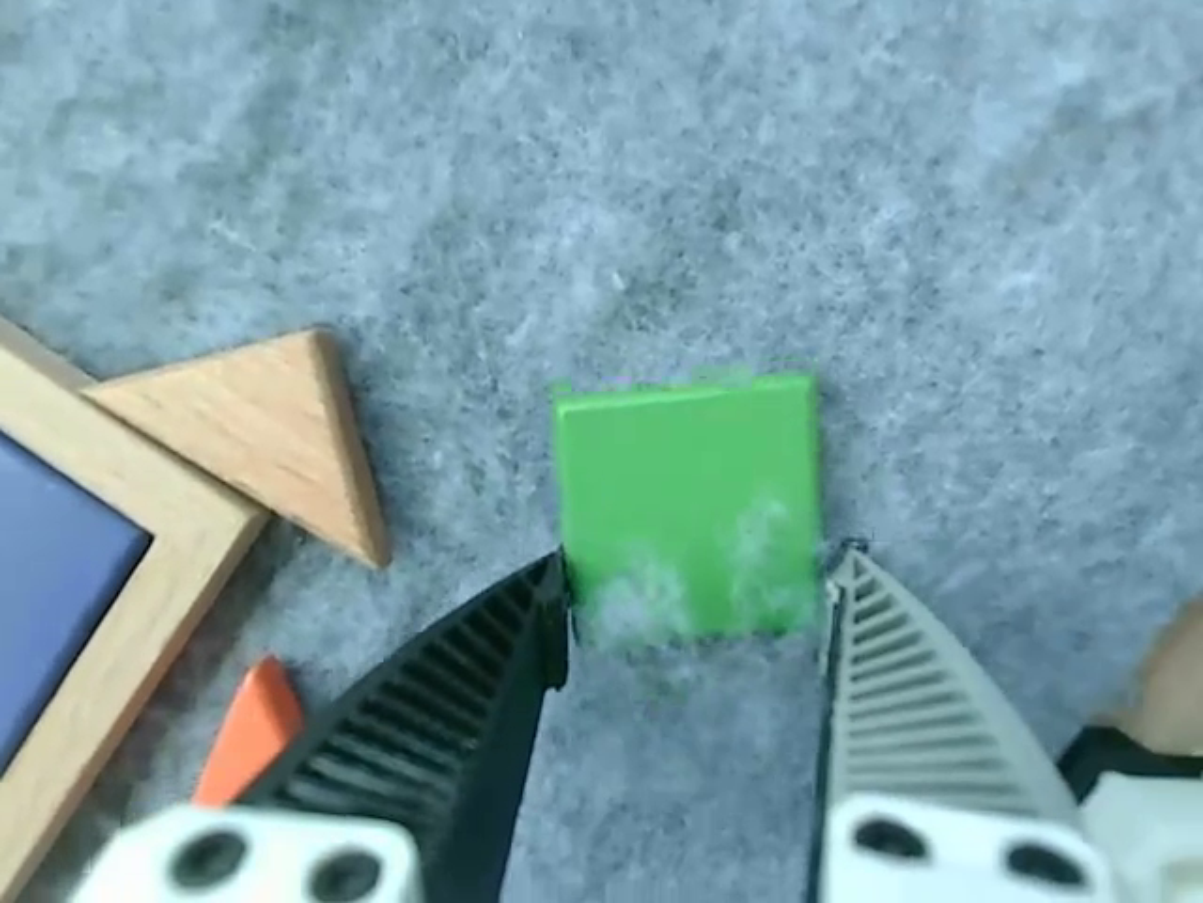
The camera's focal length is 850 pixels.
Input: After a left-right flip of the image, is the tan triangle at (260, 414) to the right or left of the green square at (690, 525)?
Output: Right
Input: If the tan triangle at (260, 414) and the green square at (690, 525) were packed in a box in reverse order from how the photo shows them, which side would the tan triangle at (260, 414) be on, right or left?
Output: Right
